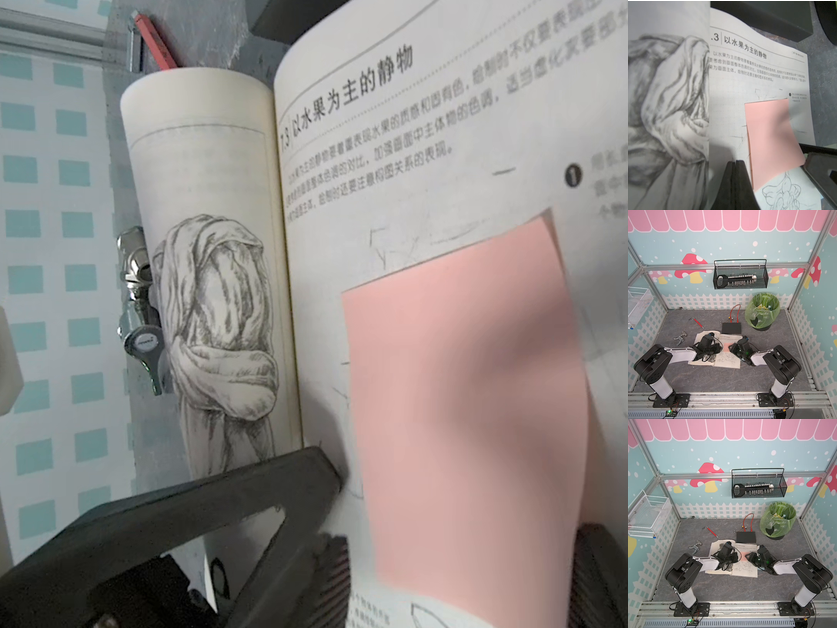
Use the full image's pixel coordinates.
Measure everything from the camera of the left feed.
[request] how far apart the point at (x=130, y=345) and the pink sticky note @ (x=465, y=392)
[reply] Measured point to point, the point at (x=130, y=345) and the pink sticky note @ (x=465, y=392) are 38 centimeters apart.
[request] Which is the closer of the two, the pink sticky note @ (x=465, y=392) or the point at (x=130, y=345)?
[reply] Of the pink sticky note @ (x=465, y=392) and the point at (x=130, y=345), the one in front from the camera's view is the pink sticky note @ (x=465, y=392).
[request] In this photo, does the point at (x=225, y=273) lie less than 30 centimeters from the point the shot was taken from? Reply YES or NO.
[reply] YES.
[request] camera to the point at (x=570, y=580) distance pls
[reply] The point at (x=570, y=580) sits 9 centimeters from the camera.
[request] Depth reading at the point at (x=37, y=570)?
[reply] From where the picture was taken, the point at (x=37, y=570) is about 16 centimeters away.
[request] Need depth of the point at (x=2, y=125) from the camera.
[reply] Along the camera's viewing axis, the point at (x=2, y=125) is 71 centimeters out.
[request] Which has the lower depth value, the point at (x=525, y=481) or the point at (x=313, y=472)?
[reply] Of the point at (x=313, y=472) and the point at (x=525, y=481), the one nearer the lens is the point at (x=525, y=481).
